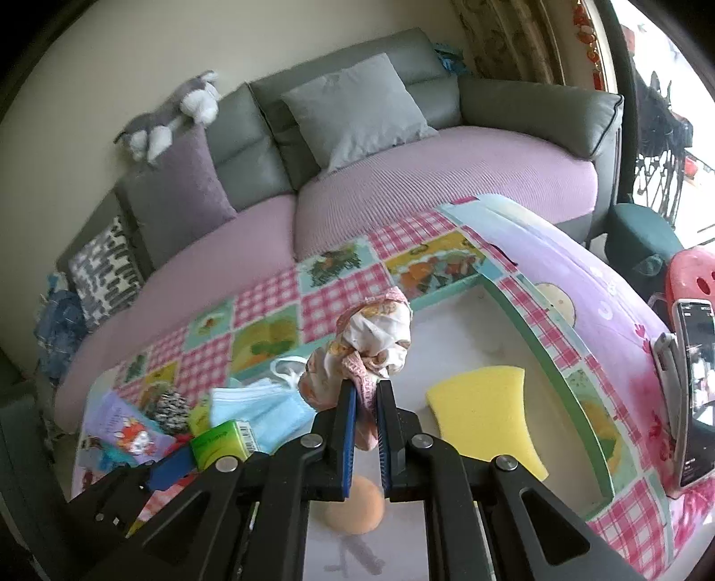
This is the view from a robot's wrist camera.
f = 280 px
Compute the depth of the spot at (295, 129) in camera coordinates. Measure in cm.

I'd say 79.5 cm.

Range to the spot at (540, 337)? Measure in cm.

It's 21.0 cm away.

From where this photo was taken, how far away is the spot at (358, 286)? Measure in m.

0.352 m, roughly.

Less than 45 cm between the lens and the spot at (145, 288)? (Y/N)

N

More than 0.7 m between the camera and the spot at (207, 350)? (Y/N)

N

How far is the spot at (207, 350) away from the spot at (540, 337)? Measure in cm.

44.0 cm

